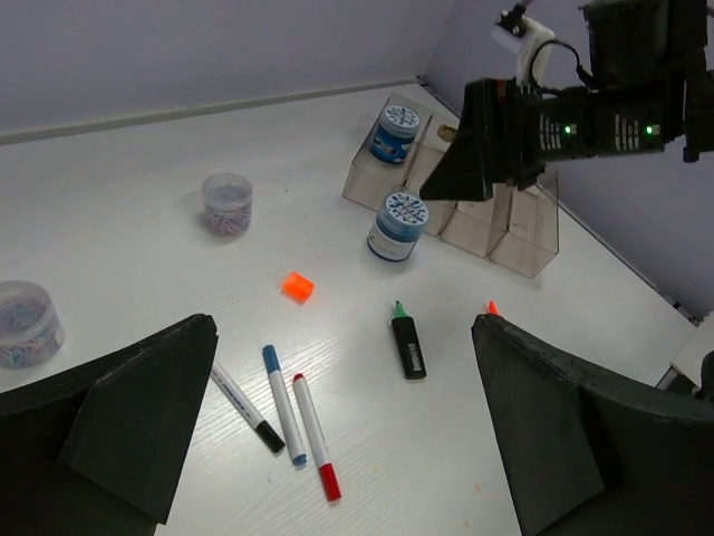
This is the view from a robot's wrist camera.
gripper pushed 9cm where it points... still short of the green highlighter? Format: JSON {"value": true}
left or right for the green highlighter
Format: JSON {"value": "right"}
